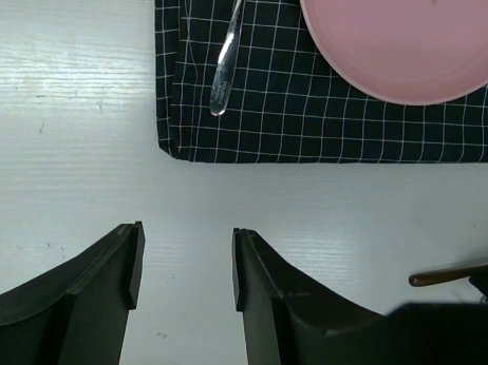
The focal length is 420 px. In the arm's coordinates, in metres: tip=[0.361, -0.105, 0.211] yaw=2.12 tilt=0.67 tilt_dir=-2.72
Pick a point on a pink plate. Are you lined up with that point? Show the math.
Pink plate: pixel (418, 16)
Where the gripper would land, going straight down: (172, 159)
Error right in the picture ≈ 0.192 m
Error up in the picture ≈ 0.113 m
Picture right, in the arm's axes = (cos(yaw), sin(yaw)) = (cos(2.12), sin(2.12)) = (-0.522, 0.853)
Picture up, in the arm's axes = (-sin(yaw), cos(yaw)) = (-0.853, -0.522)
Move = error right × picture right + error up × picture up = 0.192 × (-0.522, 0.853) + 0.113 × (-0.853, -0.522) = (-0.197, 0.105) m
New position = tip + move = (0.361, -0.105) + (-0.197, 0.105) = (0.164, 0.000) m
Distance to move = √((-0.197)² + 0.105²) = 0.223 m
Lined up (within 0.02 m)? 0.223 ≥ 0.02, so no
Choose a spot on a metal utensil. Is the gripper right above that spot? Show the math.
Metal utensil: pixel (221, 85)
Where the gripper would land, going straight down: (172, 159)
Error right in the picture ≈ 0.039 m
Error up in the picture ≈ 0.057 m
Picture right, in the arm's axes = (cos(yaw), sin(yaw)) = (cos(2.12), sin(2.12)) = (-0.522, 0.853)
Picture up, in the arm's axes = (-sin(yaw), cos(yaw)) = (-0.853, -0.522)
Move = error right × picture right + error up × picture up = 0.039 × (-0.522, 0.853) + 0.057 × (-0.853, -0.522) = (-0.069, 0.004) m
New position = tip + move = (0.361, -0.105) + (-0.069, 0.004) = (0.292, -0.101) m
Distance to move = √((-0.069)² + 0.004²) = 0.069 m
Lined up (within 0.02 m)? 0.069 ≥ 0.02, so no
